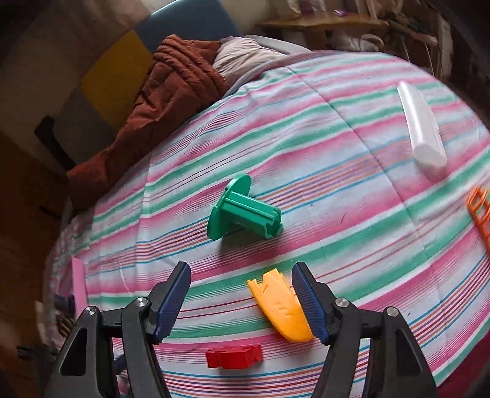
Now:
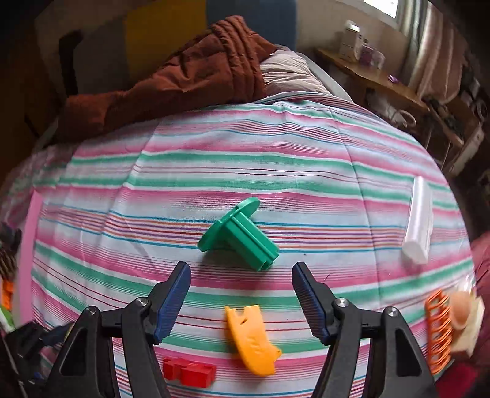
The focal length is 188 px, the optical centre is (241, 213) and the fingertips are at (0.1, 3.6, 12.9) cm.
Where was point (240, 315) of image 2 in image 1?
[261, 284]
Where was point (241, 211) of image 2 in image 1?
[232, 190]
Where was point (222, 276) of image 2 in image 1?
[242, 256]
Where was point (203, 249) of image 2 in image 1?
[214, 238]
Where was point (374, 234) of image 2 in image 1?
[377, 157]
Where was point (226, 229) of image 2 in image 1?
[226, 212]
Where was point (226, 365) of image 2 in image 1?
[271, 341]
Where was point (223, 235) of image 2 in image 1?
[227, 219]
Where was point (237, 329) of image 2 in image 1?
[262, 299]
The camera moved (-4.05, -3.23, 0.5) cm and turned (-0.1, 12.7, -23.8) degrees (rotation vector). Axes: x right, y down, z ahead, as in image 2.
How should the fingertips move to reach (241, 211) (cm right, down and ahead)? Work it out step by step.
Same point in image 1: (232, 190)
Lens distortion: small
Corrected for the turn = (232, 190) rotated by (0.1, -12.7, 23.8) degrees = (201, 179)
Shift in x = 201 - 241 = -40 px
Pixels from centre = 201 - 241 = -40 px
Depth = (focal length · move right - pixels from centre · move ahead) / shift = (188 · (-4.05) - (-40) · 0.5) / (-40) = (-761.4 - (-20)) / (-40) = -741.4 / (-40) = 18.5 cm
Right of the camera = (x - centre x) · depth / focal length = (241 - 241) · 18.5 / 188 = 0.0 cm
Down from the camera = (y - centre y) · depth / focal length = (211 - 213) · 18.5 / 188 = -0.2 cm
Offset = (right, down, depth) - fingertips = (0.0, -0.2, 18.5) - (0.1, 3.6, 12.9) = (-0.1, -3.8, 5.6) cm
Between the fingers? no
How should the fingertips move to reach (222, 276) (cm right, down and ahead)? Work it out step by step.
Same point in image 1: (242, 256)
Lens distortion: small
Corrected for the turn = (242, 256) rotated by (0.1, -12.7, 23.8) degrees = (183, 245)
Shift in x = 183 - 222 = -39 px
Pixels from centre = 183 - 241 = -58 px
Depth = (focal length · move right - pixels from centre · move ahead) / shift = (188 · (-4.05) - (-58) · 0.5) / (-39) = (-761.4 - (-29)) / (-39) = -732.4 / (-39) = 18.8 cm
Right of the camera ≈ -2.0 cm
Down from the camera ≈ 6.7 cm
Offset = (right, down, depth) - fingertips = (-2.0, 6.7, 18.8) - (0.1, 3.6, 12.9) = (-2.1, 3.1, 5.9) cm
Between the fingers? no
